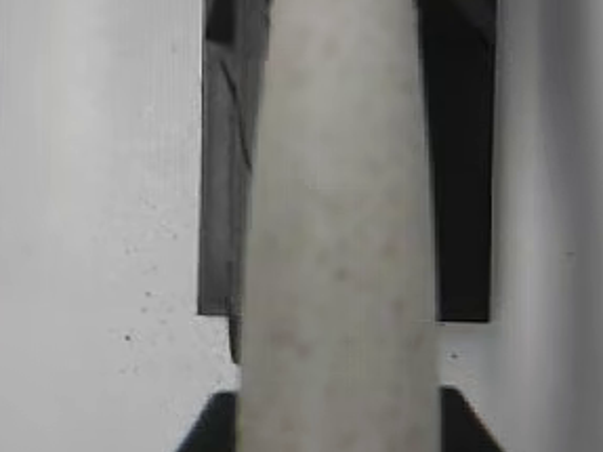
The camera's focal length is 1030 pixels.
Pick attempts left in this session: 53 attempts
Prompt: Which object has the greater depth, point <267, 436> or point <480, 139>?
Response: point <480, 139>

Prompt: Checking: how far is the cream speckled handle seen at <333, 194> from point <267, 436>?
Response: 0.019m

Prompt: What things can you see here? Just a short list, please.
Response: Long cream speckled object, dark rectangular item, thin dark strip, pale surface, dark specks

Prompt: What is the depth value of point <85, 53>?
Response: 0.284m

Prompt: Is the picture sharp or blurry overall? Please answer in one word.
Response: Blurry

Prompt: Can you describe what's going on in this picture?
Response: A long, pale, speckled object fills the middle of the view, close to the camera, with dark shapes on either side of it at the bottom edge. Behind it is a dark rectangular item on a whitish surface dotted with small dark specks.

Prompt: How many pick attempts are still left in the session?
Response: 53 attempts

